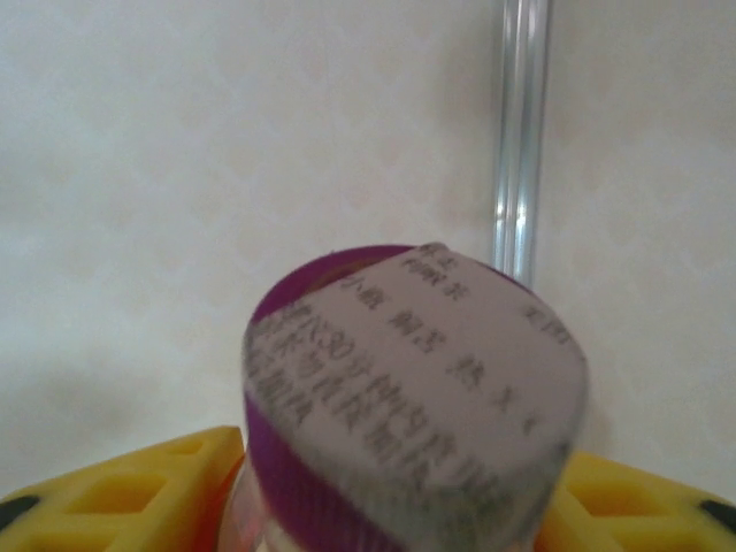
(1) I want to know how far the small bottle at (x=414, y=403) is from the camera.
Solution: about 5.5 cm
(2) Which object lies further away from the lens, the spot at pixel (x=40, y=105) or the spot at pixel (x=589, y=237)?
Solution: the spot at pixel (x=589, y=237)
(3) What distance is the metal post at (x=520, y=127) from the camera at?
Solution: about 41.5 cm
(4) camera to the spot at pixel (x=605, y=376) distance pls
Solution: about 39.1 cm
